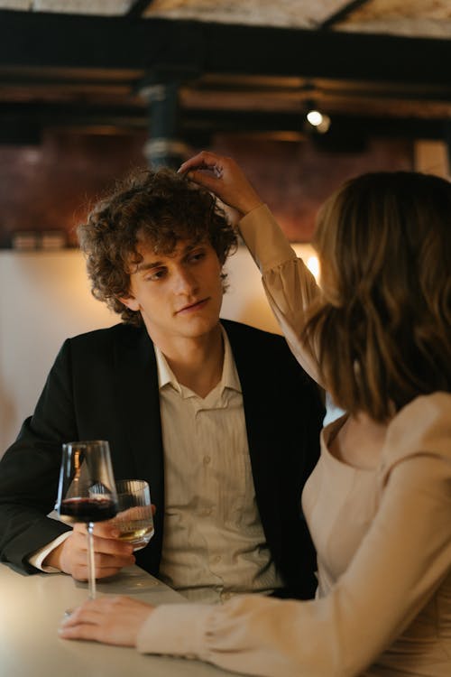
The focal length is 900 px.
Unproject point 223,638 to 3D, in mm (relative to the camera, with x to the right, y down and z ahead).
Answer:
(-3, 438, 1314)

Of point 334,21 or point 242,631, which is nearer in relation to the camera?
point 242,631

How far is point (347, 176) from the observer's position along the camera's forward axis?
365 inches

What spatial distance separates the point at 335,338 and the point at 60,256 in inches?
197

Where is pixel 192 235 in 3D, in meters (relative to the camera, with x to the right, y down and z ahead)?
(-0.08, -0.27, 2.32)

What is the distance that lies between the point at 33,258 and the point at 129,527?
4.52 meters

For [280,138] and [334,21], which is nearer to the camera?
[334,21]

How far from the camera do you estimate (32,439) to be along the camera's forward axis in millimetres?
2256

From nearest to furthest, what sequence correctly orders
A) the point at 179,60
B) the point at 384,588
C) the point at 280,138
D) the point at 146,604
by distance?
the point at 384,588, the point at 146,604, the point at 179,60, the point at 280,138

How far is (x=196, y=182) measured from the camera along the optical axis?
2311mm

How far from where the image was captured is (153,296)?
2.27 metres

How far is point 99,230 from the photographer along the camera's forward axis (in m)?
2.42

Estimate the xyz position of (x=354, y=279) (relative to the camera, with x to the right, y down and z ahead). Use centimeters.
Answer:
(20, -9, 138)

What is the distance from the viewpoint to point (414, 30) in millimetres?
6496

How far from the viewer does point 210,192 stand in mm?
2551

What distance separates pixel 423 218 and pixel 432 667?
68 cm

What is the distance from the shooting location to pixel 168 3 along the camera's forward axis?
5793 mm

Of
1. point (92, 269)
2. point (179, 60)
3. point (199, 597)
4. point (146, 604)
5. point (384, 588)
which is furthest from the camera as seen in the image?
point (179, 60)

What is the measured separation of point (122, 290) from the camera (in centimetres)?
242

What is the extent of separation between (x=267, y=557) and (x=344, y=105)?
24.2 feet

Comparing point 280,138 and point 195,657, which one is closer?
point 195,657

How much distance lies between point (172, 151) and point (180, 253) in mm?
3987

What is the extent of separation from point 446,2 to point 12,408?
4037mm
